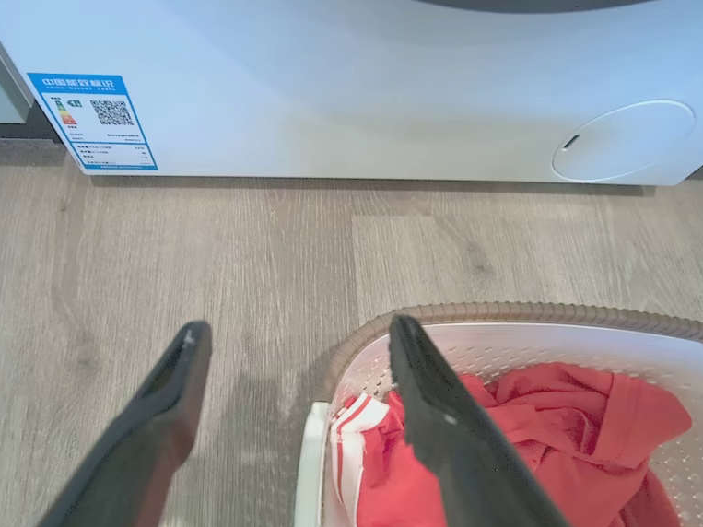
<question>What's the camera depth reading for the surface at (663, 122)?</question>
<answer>392 millimetres</answer>
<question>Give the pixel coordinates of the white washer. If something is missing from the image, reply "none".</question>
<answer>(371, 95)</answer>
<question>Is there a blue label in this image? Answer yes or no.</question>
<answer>Yes</answer>
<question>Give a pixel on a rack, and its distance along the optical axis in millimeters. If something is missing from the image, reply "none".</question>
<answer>none</answer>
